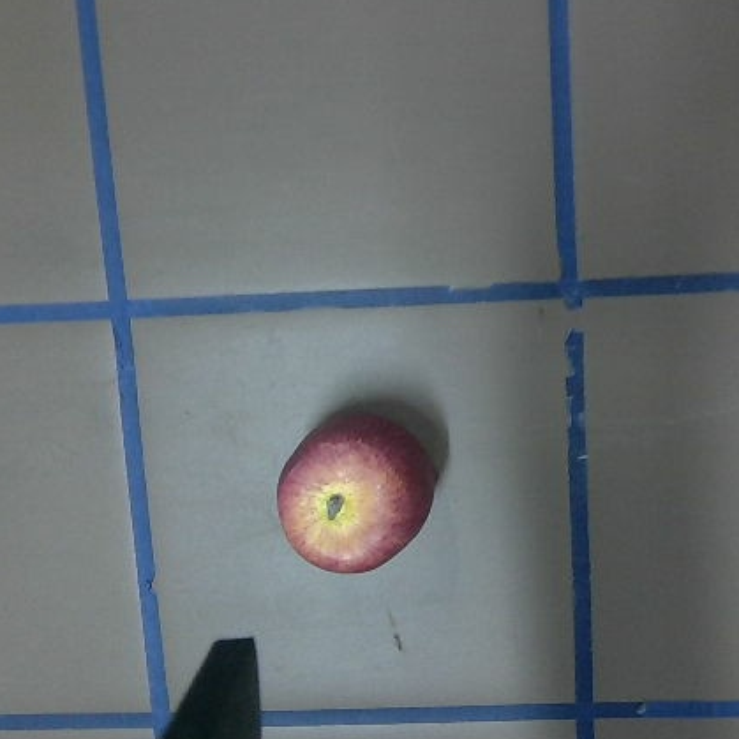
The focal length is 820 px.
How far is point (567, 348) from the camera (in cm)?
43.1
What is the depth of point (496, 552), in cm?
45.0
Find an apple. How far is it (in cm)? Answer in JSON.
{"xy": [357, 480], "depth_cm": 38.8}
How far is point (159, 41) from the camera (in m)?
0.414
